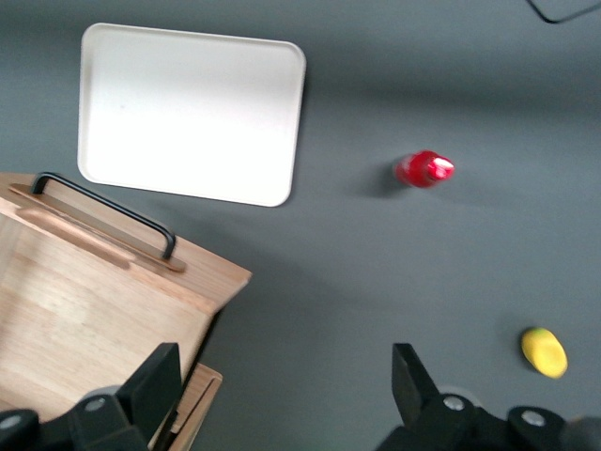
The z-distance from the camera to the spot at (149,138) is 64 cm.
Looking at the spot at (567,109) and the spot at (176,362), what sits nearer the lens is the spot at (176,362).
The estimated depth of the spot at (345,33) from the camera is 59 cm.
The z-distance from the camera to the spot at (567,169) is 59 cm.
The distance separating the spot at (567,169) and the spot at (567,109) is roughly 10 cm.
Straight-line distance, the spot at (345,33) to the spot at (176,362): 59 cm.
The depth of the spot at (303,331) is 66 cm.
